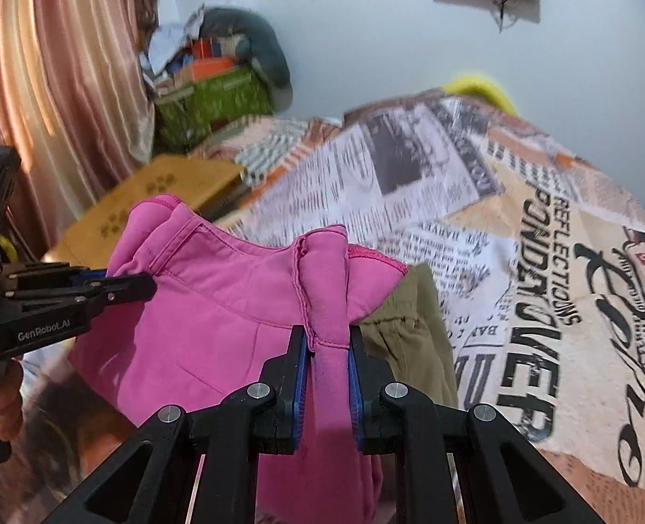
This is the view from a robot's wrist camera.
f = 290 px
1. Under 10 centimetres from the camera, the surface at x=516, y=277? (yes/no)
no
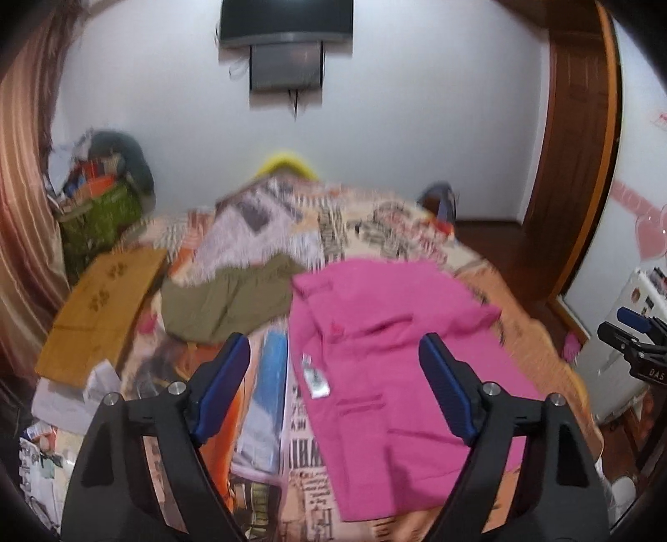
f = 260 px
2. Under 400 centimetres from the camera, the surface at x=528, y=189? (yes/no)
yes
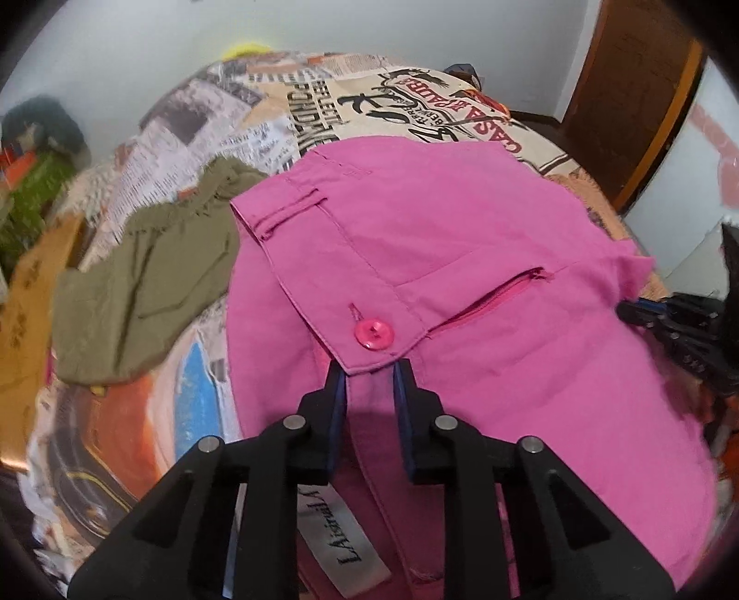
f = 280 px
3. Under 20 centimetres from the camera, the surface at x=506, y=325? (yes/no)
yes
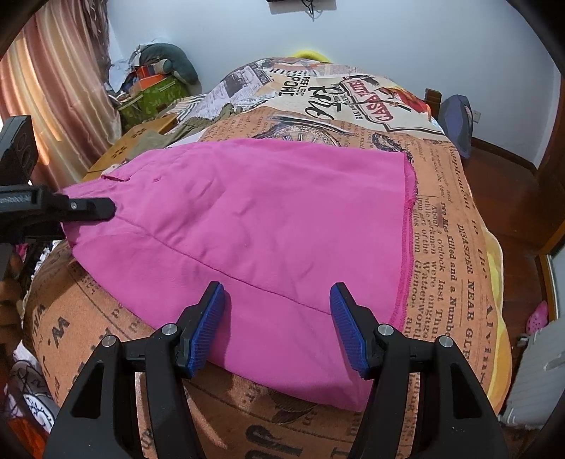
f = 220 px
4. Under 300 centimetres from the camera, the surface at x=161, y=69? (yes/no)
yes
